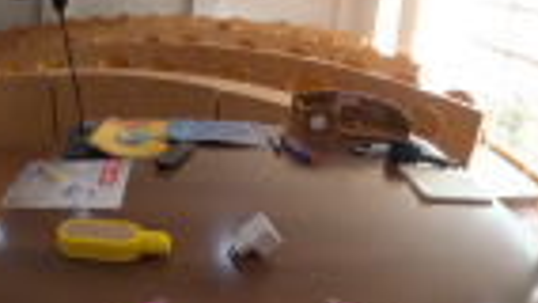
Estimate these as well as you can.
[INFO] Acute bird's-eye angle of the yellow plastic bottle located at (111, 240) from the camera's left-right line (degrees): 13 degrees
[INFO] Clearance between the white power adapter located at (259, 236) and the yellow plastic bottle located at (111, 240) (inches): 3.8 inches
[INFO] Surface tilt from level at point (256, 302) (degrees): 0 degrees
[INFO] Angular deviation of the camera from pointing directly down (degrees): 68 degrees
